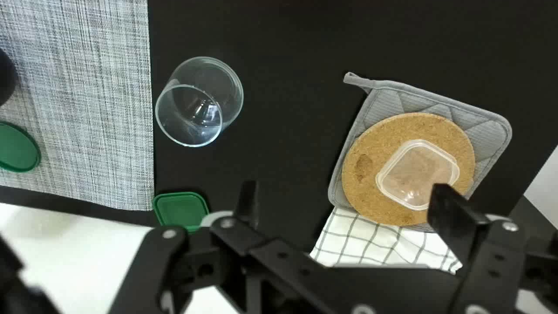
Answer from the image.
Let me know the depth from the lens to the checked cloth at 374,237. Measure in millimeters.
528 mm
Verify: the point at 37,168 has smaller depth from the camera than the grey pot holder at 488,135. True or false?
False
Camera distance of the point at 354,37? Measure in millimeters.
384 mm
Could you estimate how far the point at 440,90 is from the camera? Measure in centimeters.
41.0 cm
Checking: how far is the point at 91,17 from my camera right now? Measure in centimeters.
39.3 cm
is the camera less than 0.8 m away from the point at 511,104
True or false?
True
